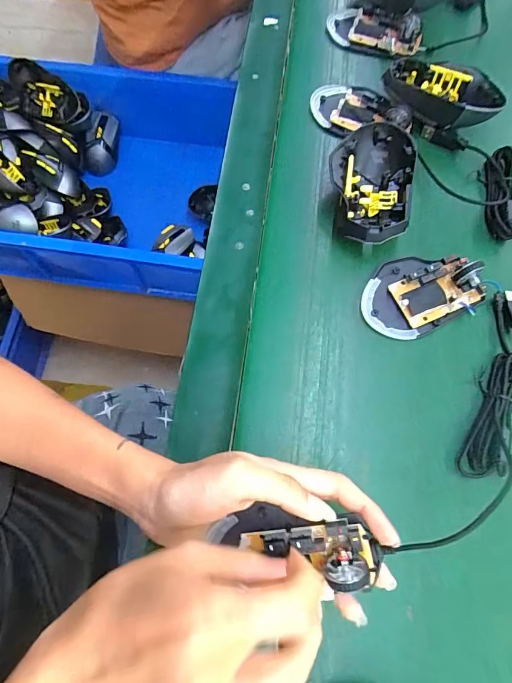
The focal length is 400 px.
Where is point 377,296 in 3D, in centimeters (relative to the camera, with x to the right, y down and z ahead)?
(10.8, -4.0, 35.5)

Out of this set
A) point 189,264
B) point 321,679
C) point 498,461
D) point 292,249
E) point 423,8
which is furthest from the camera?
point 189,264

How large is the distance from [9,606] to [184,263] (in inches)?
17.45

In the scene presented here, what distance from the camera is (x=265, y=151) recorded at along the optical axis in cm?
41.1

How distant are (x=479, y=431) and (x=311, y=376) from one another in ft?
0.449

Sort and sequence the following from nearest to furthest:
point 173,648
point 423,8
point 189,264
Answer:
point 173,648
point 423,8
point 189,264

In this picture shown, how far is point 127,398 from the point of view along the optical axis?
1.428ft

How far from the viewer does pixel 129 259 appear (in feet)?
1.995

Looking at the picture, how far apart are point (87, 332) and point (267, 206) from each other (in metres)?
0.621

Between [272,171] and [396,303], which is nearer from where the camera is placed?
[396,303]

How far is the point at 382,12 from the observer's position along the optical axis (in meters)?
0.455

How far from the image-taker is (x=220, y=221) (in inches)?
15.07

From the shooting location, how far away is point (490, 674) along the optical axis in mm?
273

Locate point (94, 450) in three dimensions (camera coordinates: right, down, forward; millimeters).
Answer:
(-108, 73, 266)

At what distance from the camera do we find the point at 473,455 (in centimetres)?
30.8

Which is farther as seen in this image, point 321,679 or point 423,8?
point 423,8

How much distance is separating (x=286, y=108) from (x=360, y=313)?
254 millimetres

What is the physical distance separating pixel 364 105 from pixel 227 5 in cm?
47.8

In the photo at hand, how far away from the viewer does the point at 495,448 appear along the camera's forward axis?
0.988 ft

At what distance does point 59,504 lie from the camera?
32.7 cm

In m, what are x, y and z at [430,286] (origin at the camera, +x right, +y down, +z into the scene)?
(0.152, -0.048, 0.347)

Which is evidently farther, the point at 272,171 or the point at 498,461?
the point at 272,171

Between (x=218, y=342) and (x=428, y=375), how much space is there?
0.589ft
